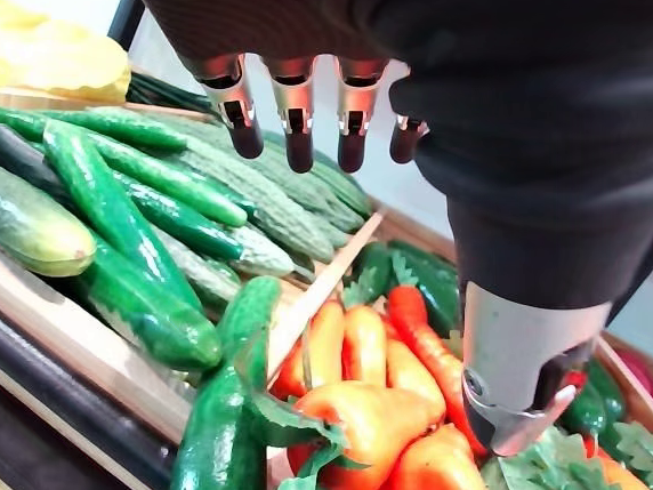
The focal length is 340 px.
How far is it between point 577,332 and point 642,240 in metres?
0.023

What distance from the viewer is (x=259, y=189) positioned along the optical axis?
0.343 metres

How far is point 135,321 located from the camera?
0.555 feet

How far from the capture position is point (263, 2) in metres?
0.069

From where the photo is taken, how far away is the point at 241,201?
32.1 centimetres

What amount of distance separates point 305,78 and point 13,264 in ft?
0.573

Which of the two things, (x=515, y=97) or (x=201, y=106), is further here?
(x=201, y=106)

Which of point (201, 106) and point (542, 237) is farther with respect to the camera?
point (201, 106)

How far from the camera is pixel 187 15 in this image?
0.076m

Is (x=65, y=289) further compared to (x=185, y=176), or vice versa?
(x=185, y=176)

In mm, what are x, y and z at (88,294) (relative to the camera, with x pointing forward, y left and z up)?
(183, 124, -26)

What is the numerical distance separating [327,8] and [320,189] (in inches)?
17.59

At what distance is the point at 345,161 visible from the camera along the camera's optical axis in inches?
7.41

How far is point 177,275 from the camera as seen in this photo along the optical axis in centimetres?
21.9

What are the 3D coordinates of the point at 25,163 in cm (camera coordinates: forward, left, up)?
(24.2, 20.5, 5.5)

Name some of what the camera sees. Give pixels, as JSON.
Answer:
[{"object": "dark green cucumber", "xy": [225, 423]}]

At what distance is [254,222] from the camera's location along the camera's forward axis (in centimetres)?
35.1

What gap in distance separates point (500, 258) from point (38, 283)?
211 mm
